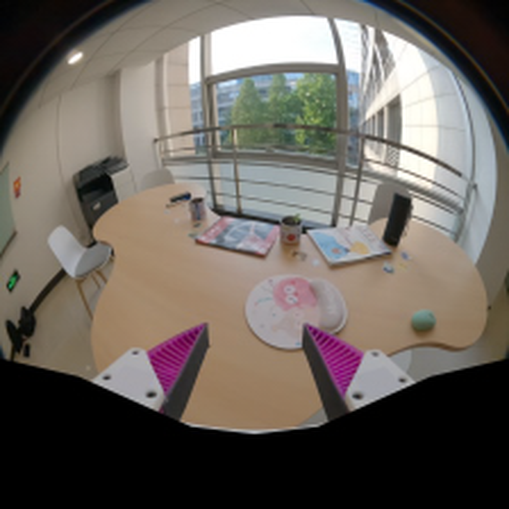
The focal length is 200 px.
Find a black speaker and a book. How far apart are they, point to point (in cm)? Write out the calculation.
Black speaker: pixel (398, 219), depth ≈ 59.7 cm
Book: pixel (235, 235), depth ≈ 74.4 cm
Difference across the image ≈ 62.1 cm
Depth difference = 74.4 − 59.7 = 14.7 cm
Straight-line distance = √(difference across the image² + depth difference²) = √(62.1² + 14.7²) = 63.8 cm
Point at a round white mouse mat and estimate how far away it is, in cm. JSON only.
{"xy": [296, 312], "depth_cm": 45.7}
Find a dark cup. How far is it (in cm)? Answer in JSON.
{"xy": [291, 230], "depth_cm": 64.0}
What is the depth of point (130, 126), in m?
1.810
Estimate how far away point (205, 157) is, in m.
2.266
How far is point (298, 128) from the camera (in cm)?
157.3
